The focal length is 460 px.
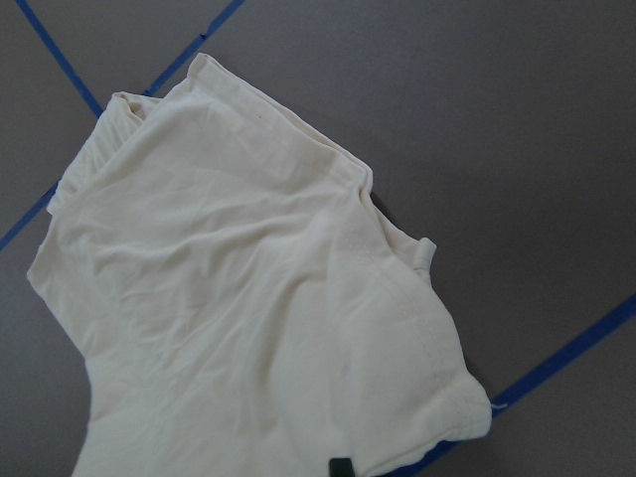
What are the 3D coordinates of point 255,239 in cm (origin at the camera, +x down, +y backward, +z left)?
(0.2, -38.8, 5.4)

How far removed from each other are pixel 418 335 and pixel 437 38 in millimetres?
229

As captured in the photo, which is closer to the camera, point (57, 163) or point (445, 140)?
point (445, 140)

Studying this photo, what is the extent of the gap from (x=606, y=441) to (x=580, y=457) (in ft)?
0.060

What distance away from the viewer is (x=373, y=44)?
37.9 centimetres

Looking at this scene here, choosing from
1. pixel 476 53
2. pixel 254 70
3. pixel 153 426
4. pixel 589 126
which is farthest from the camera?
pixel 254 70

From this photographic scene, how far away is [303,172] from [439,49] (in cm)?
14.2

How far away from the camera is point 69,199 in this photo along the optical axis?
0.448 metres

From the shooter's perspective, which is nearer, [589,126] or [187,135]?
[589,126]

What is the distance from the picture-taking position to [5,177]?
20.27 inches

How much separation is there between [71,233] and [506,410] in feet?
1.316

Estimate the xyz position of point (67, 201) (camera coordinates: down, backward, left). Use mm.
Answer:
(-35, -447, 245)

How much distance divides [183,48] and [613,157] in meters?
0.384

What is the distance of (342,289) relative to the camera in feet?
1.083

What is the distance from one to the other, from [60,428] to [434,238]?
382 millimetres

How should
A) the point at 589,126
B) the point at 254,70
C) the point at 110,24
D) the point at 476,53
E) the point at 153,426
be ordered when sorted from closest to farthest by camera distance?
the point at 589,126 < the point at 476,53 < the point at 153,426 < the point at 254,70 < the point at 110,24

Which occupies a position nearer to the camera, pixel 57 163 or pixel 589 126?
pixel 589 126

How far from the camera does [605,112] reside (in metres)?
0.309

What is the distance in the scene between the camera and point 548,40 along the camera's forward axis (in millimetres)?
330

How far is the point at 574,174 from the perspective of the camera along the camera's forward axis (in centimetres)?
30.9

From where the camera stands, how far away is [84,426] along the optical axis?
1.349ft

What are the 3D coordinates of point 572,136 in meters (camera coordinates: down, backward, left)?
(-0.069, -0.313, -0.173)

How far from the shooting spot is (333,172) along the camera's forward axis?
359 millimetres
